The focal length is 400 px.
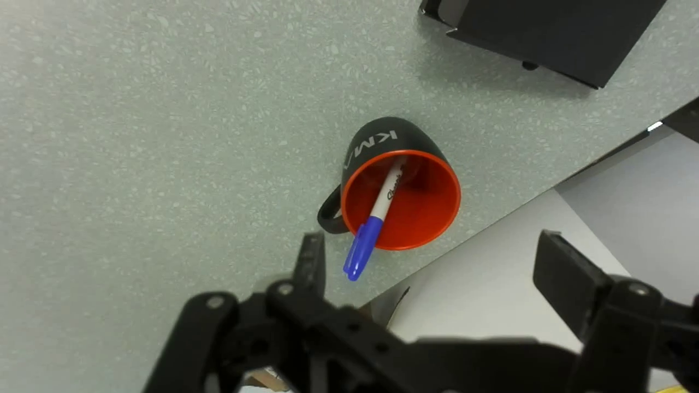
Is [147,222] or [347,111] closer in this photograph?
[347,111]

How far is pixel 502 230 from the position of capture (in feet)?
2.725

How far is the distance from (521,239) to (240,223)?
0.608 meters

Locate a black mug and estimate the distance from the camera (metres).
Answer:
(420,204), 0.346 metres

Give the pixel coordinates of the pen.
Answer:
(377, 215)

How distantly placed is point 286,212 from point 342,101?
12.8cm

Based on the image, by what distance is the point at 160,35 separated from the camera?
0.307m

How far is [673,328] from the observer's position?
110 mm

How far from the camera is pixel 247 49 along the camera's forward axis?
315 mm

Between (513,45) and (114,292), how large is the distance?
468 millimetres

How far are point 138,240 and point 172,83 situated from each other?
0.179m

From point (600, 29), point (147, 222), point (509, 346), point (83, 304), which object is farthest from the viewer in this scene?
point (83, 304)

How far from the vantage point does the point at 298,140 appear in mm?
360

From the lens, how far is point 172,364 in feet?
0.285

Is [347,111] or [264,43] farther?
[347,111]

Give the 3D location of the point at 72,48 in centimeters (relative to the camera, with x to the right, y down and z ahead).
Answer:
(-21.5, -11.6, 30.9)

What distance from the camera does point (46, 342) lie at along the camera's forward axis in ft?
1.618

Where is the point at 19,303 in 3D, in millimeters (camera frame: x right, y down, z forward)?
(-375, 119, 454)

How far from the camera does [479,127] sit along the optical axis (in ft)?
1.186
